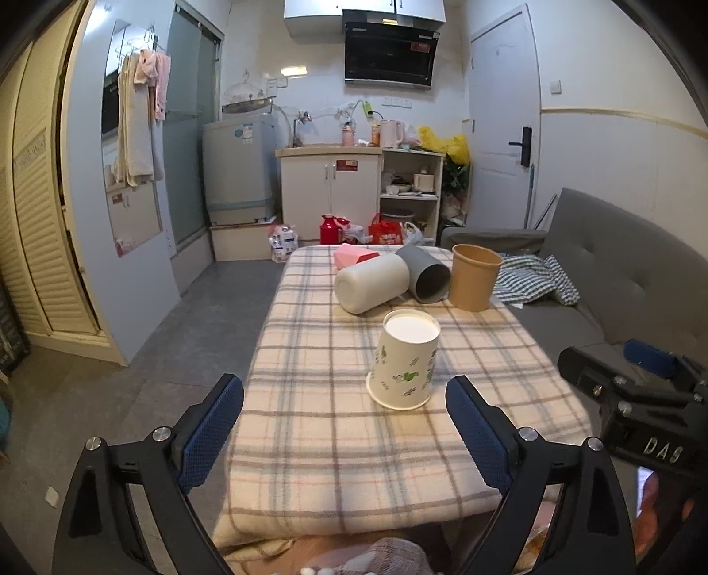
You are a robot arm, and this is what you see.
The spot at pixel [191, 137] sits 141cm from the camera.
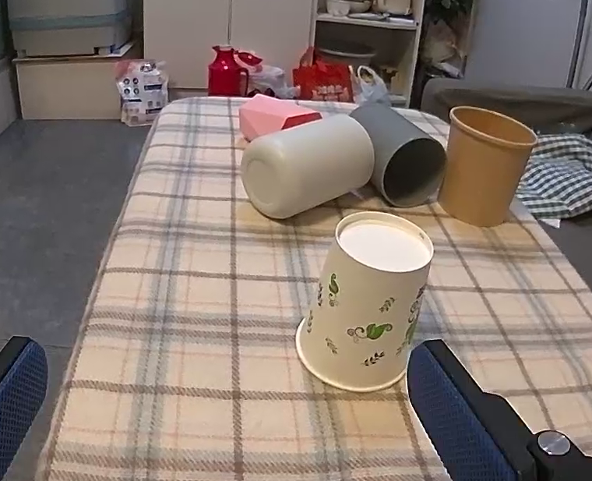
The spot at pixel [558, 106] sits 111cm from the camera.
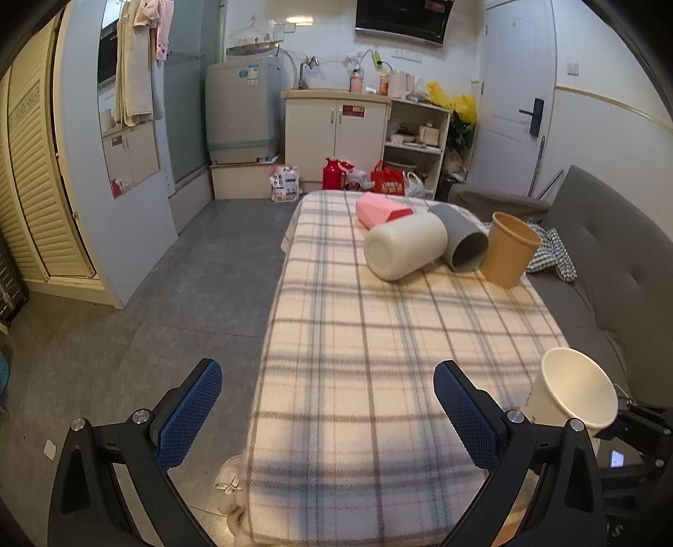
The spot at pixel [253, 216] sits 157cm from the camera.
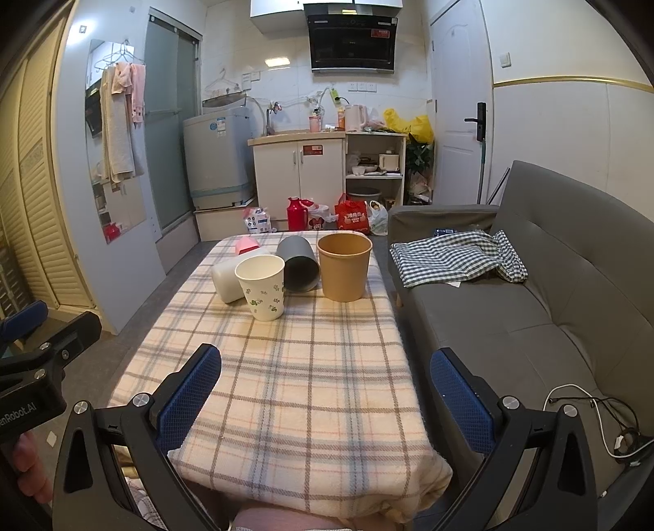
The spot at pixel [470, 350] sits 53cm from the camera.
